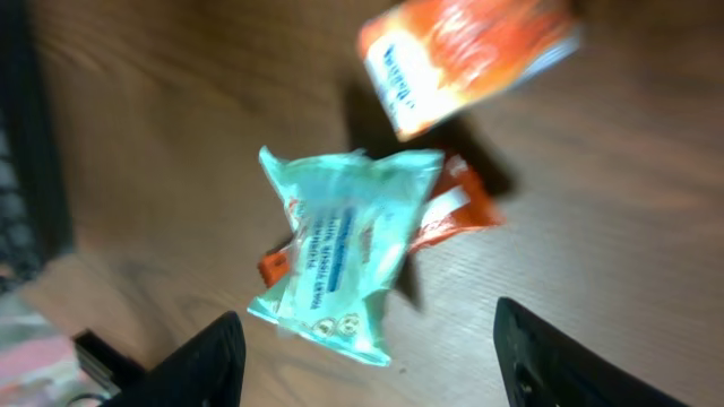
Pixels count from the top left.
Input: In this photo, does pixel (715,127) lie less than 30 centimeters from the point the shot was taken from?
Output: yes
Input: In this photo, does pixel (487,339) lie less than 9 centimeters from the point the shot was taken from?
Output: no
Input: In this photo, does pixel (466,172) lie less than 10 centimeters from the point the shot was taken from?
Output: no
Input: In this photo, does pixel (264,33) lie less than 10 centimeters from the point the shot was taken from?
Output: no
